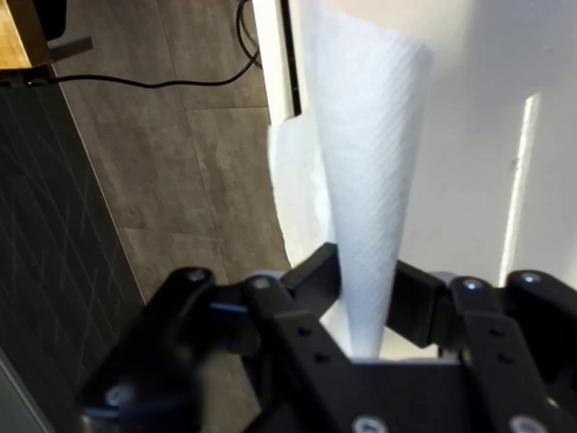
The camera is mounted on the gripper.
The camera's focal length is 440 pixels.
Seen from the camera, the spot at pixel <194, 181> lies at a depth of 4.6 feet.
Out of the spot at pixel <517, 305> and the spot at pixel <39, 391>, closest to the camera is the spot at pixel <517, 305>.
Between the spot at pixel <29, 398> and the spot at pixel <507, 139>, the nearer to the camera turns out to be the spot at pixel <507, 139>.
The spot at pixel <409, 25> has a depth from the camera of 0.7 feet.
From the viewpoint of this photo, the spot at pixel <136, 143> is 4.6 feet away.
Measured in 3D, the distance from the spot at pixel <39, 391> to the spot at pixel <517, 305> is 10.5 feet.
